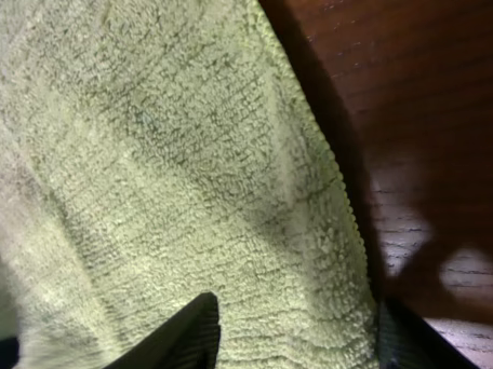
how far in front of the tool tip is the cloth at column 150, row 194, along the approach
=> 0.04 meters
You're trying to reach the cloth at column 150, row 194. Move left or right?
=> Left
